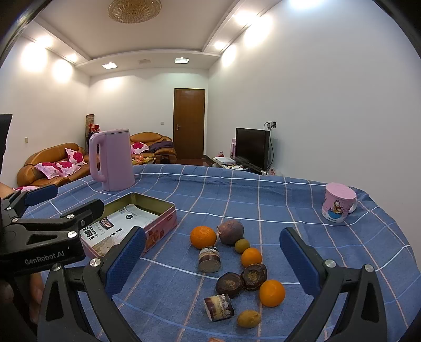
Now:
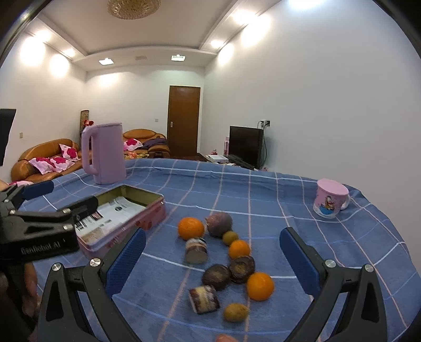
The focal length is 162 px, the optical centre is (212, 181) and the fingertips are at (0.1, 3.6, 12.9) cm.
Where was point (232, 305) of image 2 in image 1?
[246, 312]
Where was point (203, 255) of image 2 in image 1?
[216, 263]
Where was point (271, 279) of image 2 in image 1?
[282, 285]
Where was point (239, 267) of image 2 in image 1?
[251, 275]
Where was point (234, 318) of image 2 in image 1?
[247, 324]
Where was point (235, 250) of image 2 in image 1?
[247, 257]
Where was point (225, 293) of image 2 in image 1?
[238, 301]
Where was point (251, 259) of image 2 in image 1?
[263, 267]
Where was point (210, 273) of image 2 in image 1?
[224, 282]
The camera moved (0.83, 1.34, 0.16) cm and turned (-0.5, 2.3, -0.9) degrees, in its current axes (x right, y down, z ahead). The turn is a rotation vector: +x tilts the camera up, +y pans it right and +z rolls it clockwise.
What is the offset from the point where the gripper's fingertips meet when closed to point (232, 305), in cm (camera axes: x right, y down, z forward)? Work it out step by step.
Same point in image 1: (246, 312)
Lens distortion: too large to triangulate
Depth ~ 13.9 cm
Right of the camera ~ 2.3 cm
Down from the camera ~ 13.8 cm
From the fingertips = (right, down, depth) - fingertips = (2.3, 13.8, 13.9) - (0.1, 3.6, 12.9) = (2.2, 10.2, 1.0) cm
Would closing now pinch that exact spot? no
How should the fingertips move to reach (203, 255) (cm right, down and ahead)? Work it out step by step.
Same point in image 1: (216, 263)
Lens distortion: small
Without the rotation = (216, 263) rotated by (0.5, -2.3, 0.9) degrees = (208, 261)
Shift in y = 261 - 255 = 6 px, too small to triangulate
Depth ~ 21.5 cm
Right of the camera ~ -1.2 cm
Down from the camera ~ 10.7 cm
From the fingertips = (right, down, depth) - fingertips = (-1.2, 10.7, 21.5) - (0.1, 3.6, 12.9) = (-1.3, 7.1, 8.6) cm
Would closing now pinch that exact spot? no
